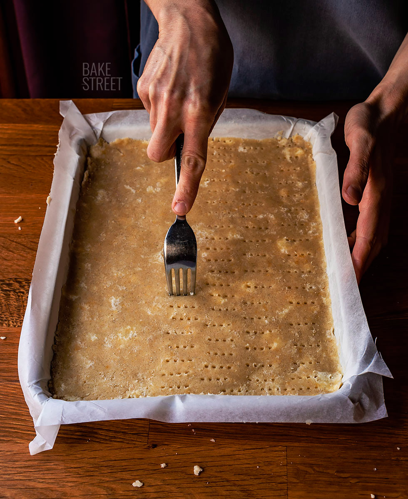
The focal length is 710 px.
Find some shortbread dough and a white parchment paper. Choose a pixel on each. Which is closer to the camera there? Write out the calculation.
Shortbread dough: pixel (233, 279), depth ≈ 57.0 cm
White parchment paper: pixel (195, 407), depth ≈ 49.0 cm
Depths: 49.0 < 57.0
Closer: white parchment paper
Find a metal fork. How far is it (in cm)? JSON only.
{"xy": [180, 241], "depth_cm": 54.2}
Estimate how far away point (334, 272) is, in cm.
56.4
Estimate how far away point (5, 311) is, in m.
0.55
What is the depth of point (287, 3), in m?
0.60
